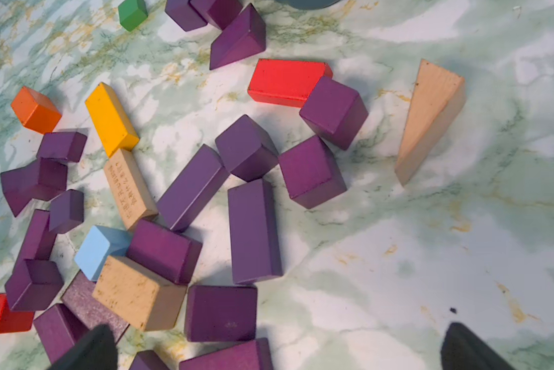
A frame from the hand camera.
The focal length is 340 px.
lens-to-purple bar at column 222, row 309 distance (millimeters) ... 208
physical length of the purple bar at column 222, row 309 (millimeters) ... 44
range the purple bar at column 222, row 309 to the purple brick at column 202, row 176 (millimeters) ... 89
